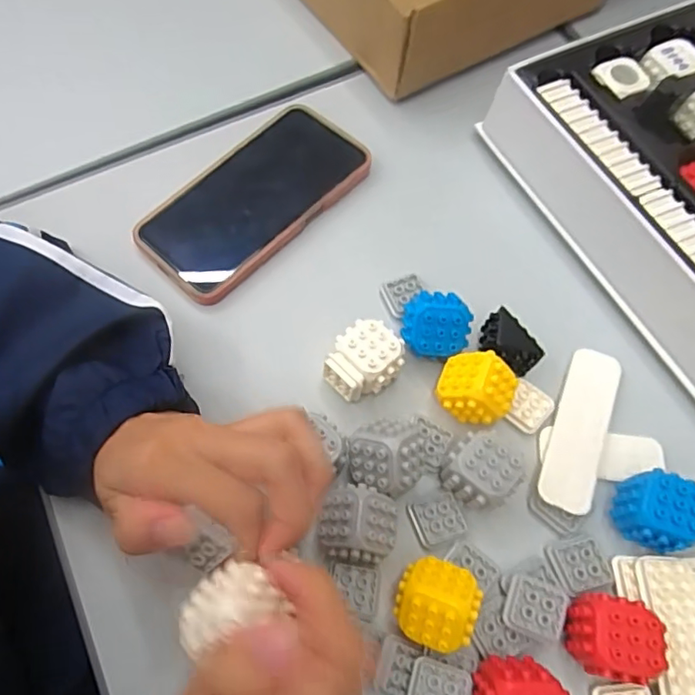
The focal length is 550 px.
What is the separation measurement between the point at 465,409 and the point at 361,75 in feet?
0.97

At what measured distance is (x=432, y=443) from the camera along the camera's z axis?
1.083ft

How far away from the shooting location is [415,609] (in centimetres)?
26.6

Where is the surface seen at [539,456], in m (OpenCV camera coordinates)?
(0.107, 0.063, 0.337)

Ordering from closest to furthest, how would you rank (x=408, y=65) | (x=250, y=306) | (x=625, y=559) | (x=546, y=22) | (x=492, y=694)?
1. (x=492, y=694)
2. (x=625, y=559)
3. (x=250, y=306)
4. (x=408, y=65)
5. (x=546, y=22)

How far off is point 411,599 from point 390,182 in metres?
0.29

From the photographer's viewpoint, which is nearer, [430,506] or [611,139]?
[430,506]

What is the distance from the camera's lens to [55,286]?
0.972ft

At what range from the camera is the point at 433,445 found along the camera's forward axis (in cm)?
33.0

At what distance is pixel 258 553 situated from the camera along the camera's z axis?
0.21 metres

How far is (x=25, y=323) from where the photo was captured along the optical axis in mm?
283

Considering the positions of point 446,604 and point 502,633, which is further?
point 502,633

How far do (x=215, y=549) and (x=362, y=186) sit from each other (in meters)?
0.29

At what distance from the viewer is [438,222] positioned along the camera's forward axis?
1.388 feet

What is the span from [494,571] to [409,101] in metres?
0.35

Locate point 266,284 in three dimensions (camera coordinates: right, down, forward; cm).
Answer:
(-5.7, -4.2, 37.5)

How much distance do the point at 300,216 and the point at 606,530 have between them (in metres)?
0.27

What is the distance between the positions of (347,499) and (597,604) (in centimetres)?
12.7

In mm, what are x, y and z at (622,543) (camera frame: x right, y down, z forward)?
(147, 109, 326)

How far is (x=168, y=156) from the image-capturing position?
1.388 feet

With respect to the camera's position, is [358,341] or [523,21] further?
[523,21]

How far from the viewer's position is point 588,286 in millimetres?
410

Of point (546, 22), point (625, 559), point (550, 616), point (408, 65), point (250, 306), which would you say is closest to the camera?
point (550, 616)
